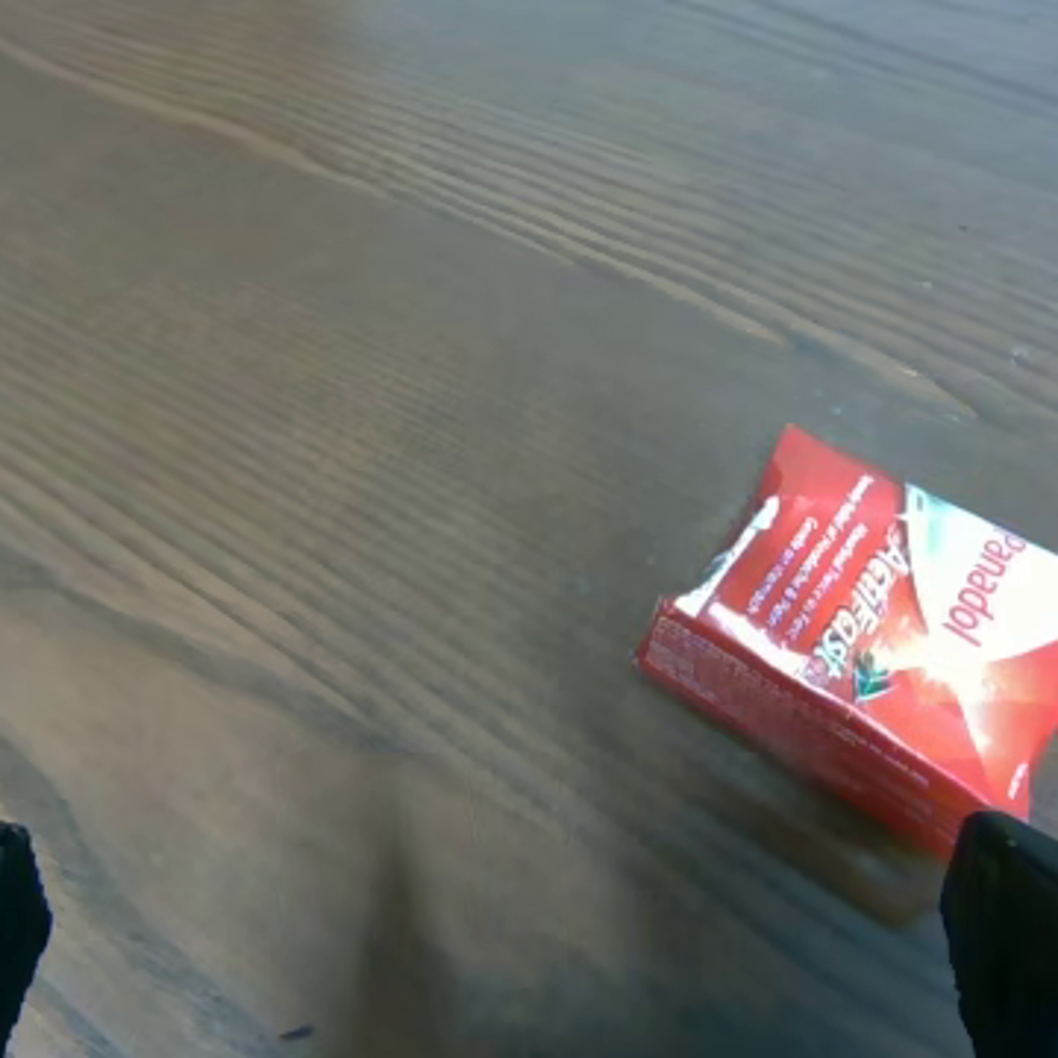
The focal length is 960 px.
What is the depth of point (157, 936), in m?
0.20
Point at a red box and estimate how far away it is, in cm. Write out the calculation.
Location: (880, 642)
Edge pixels: (711, 564), (1052, 731)
Size in pixels = √((1052 - 711)² + (731 - 564)²) = 380 px
True size ≈ 7.6 cm
Distance = focal length × true size / size in pixels = 960 × 7.6 / 380 = 19.2 cm
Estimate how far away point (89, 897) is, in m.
0.20
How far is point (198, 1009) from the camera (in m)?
0.19
